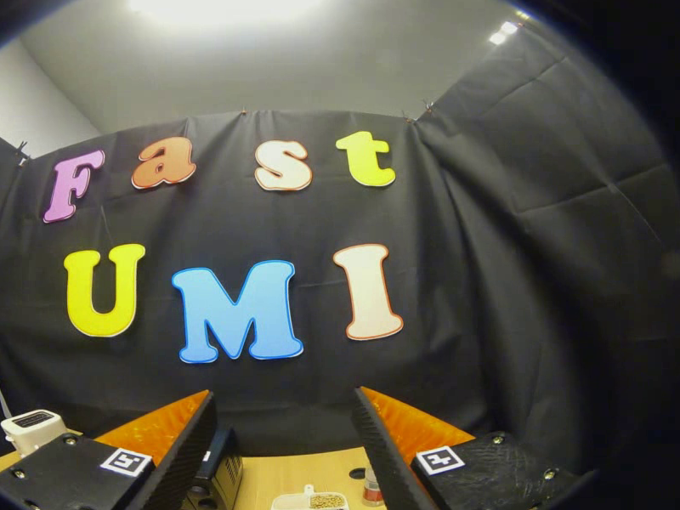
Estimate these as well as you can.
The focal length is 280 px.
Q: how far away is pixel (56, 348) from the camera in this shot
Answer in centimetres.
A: approx. 44.3 centimetres
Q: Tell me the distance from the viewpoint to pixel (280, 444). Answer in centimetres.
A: approx. 54.2 centimetres
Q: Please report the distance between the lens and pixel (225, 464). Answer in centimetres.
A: approx. 33.9 centimetres
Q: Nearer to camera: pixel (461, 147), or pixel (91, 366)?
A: pixel (91, 366)
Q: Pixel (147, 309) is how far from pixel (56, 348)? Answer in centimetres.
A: approx. 40.0 centimetres
